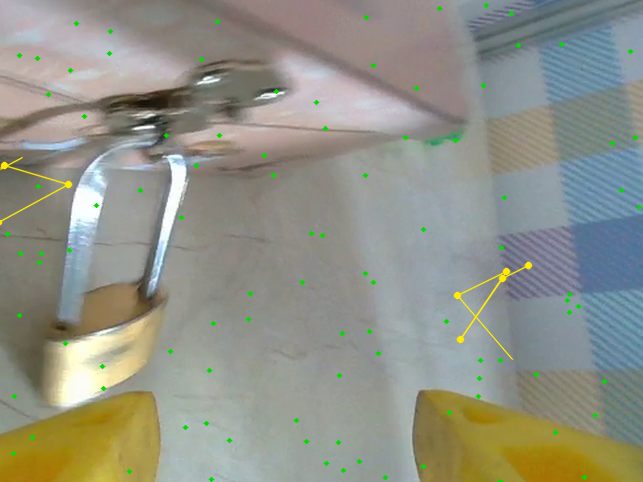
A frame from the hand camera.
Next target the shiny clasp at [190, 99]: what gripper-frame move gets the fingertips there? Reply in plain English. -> The fingertips will meet the shiny clasp at [190, 99] after a gripper-frame move of 0.6 inches left, 2.1 inches up and 0.8 inches forward.
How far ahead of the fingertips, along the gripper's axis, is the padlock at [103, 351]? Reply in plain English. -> Ignoring sideways offset, the padlock at [103, 351] is ahead of the fingertips along the approach axis by 1.0 inches.
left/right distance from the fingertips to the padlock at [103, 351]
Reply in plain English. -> I need to move sideways to line up with the padlock at [103, 351], and the move is 1.6 inches left.
